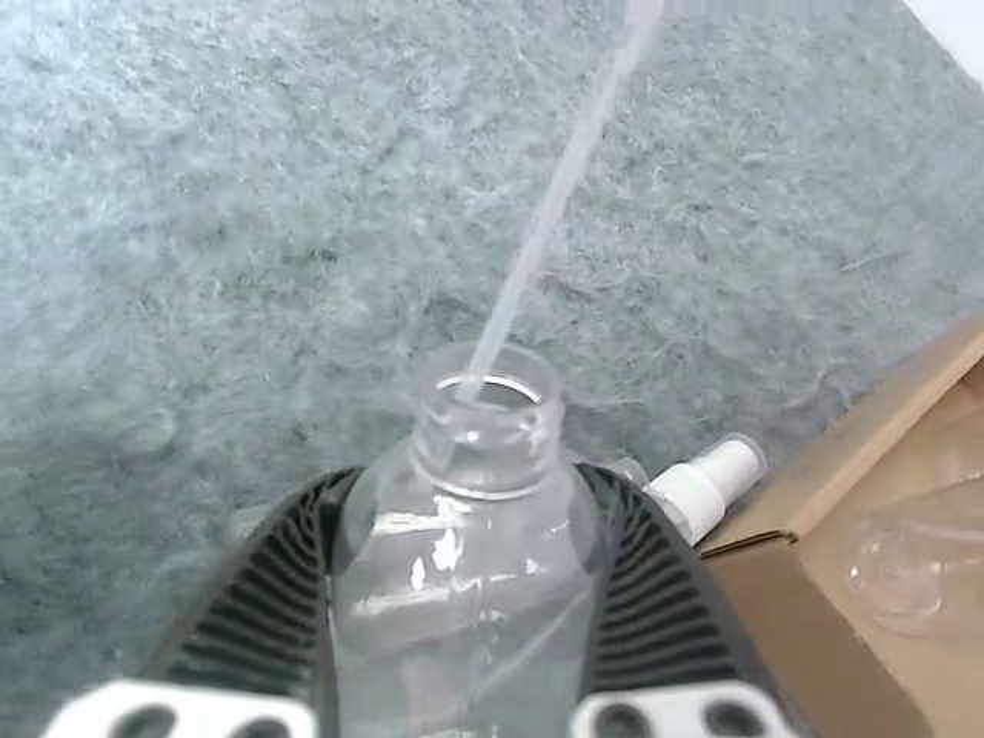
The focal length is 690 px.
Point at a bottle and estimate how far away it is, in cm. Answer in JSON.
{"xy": [914, 575], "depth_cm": 23.7}
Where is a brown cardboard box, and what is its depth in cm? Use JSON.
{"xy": [858, 680], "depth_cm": 17.6}
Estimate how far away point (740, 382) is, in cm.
24.9
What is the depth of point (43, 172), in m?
0.213
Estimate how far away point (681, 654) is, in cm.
8.6
